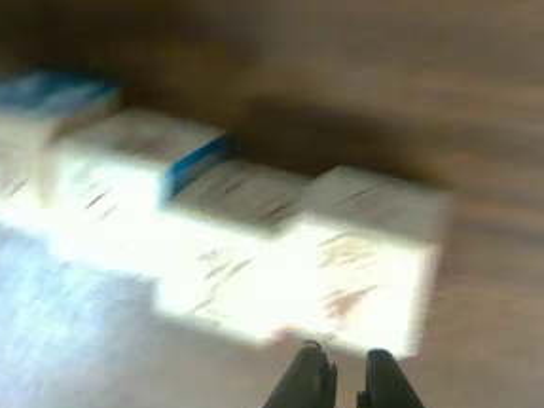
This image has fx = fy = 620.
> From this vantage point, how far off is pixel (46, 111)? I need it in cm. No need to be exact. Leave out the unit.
16
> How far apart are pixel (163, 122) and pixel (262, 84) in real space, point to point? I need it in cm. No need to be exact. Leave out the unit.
3
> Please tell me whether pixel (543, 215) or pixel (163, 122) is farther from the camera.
pixel (163, 122)
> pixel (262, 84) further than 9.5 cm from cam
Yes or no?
yes
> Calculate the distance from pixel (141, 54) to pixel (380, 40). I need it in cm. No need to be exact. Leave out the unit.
7
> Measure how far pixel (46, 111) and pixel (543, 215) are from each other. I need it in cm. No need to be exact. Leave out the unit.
12
